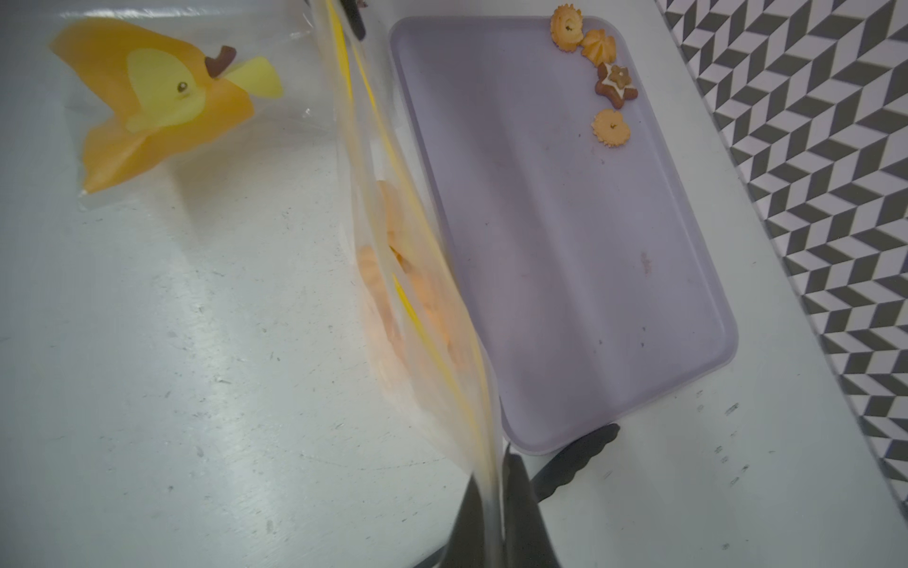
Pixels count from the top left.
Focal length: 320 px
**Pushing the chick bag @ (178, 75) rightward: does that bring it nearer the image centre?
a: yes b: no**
a

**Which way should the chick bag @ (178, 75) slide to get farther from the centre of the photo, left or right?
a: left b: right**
a

